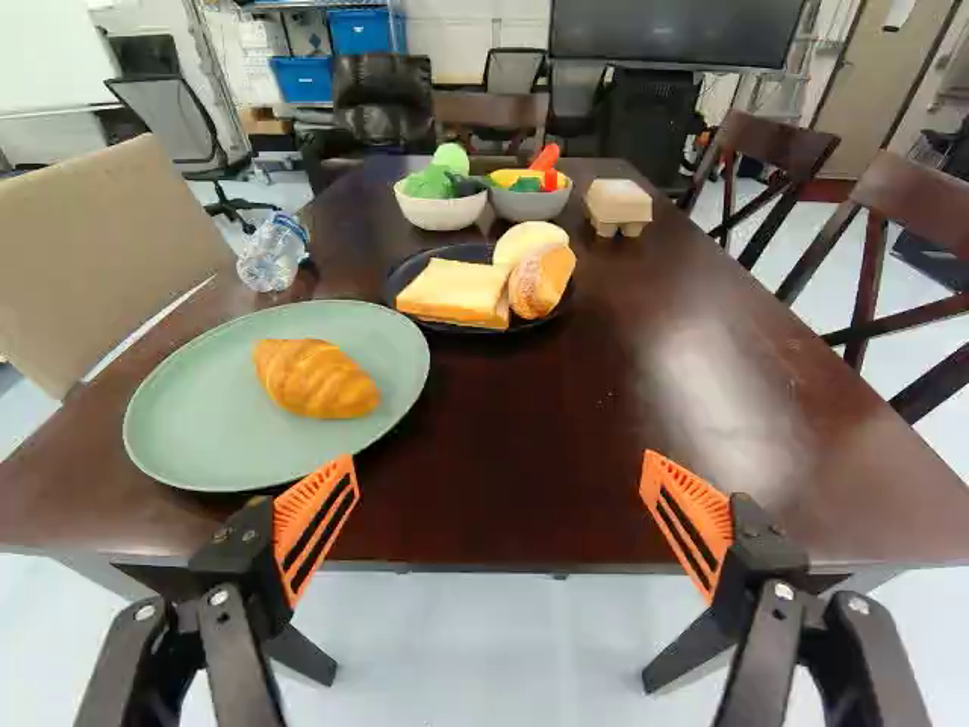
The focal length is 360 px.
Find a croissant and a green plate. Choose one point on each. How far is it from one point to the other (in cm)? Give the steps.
Croissant: pixel (315, 380), depth ~ 29.7 cm
Green plate: pixel (199, 417), depth ~ 30.5 cm
Offset in the image plane ~ 10.9 cm
Depth offset = 30.5 - 29.7 = 0.8 cm
Total distance = sqrt(offset in the image plane**2 + depth offset**2) = sqrt(10.9**2 + 0.8**2) = 10.9 cm
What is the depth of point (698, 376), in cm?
36.3
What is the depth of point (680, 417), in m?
0.32
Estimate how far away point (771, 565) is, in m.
0.11
